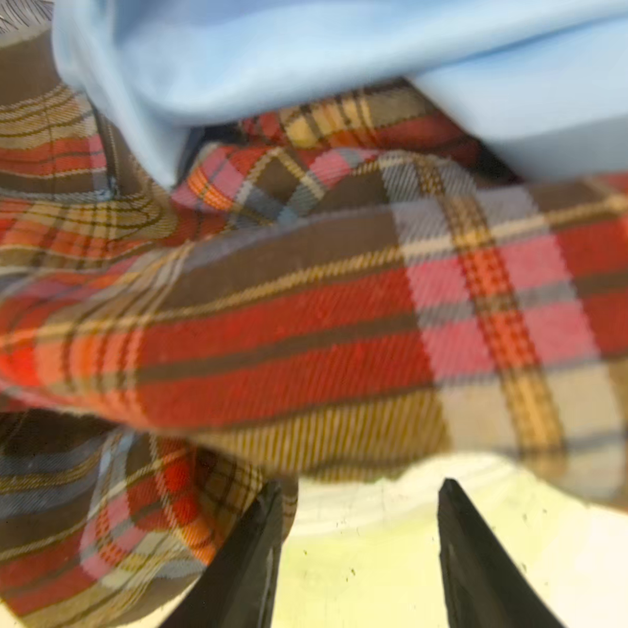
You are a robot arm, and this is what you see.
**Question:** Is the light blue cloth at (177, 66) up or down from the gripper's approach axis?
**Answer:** It's up.

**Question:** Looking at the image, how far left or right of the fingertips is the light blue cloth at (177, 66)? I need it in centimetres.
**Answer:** Maybe 3.8 centimetres left.

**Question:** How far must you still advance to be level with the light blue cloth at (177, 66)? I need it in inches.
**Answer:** Approximately 1.0 inches.

